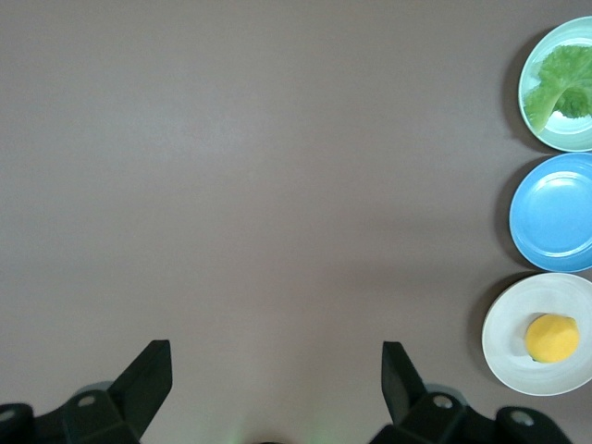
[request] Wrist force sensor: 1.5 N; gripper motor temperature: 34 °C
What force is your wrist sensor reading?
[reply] My wrist force sensor reads 1.5 N.
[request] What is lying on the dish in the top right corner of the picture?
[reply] A green lettuce leaf
[request] Depth of the beige plate near (508, 345) from the viewer?
[reply] 0.636 meters
[request] What's farther from the viewpoint: pixel (320, 377) or the green plate near (555, 141)?
[reply] pixel (320, 377)
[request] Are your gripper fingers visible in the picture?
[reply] Yes, two black gripper fingers show at the bottom edge.
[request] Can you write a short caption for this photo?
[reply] Three dishes, two of them holding food, sit along the right side of a plain grey surface.
